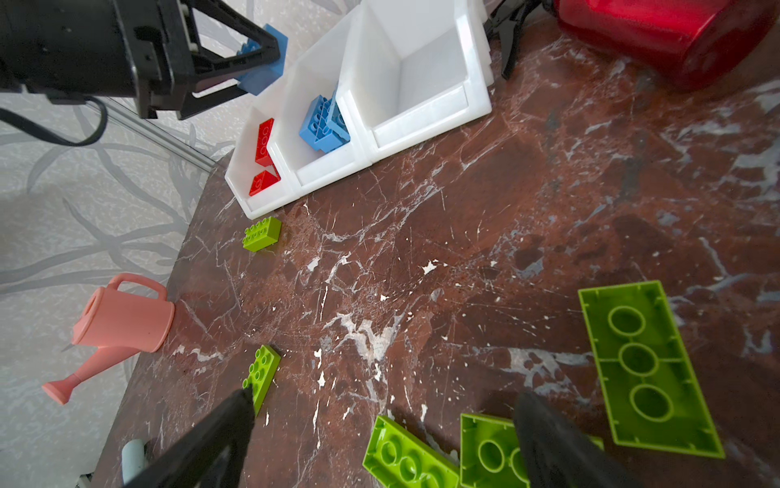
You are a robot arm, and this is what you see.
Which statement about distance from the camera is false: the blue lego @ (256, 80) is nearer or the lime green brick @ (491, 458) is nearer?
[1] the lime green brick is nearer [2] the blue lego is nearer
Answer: 2
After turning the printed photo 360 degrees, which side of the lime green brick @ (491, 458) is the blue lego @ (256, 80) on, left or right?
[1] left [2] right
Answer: 1
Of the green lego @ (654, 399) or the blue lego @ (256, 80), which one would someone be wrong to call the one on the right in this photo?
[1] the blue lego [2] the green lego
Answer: 1
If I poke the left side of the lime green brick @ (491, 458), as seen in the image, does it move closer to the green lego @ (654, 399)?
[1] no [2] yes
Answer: 2
